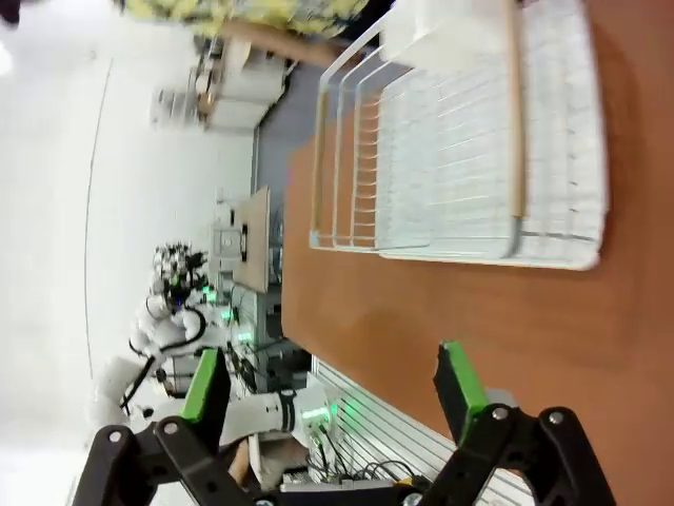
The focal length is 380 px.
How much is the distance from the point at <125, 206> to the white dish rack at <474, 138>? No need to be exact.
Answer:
3.93 meters
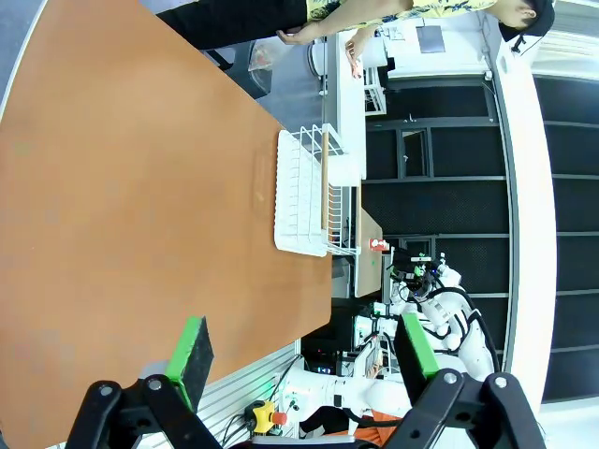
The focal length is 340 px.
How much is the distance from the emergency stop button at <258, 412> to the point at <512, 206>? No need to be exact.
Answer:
4.63 meters
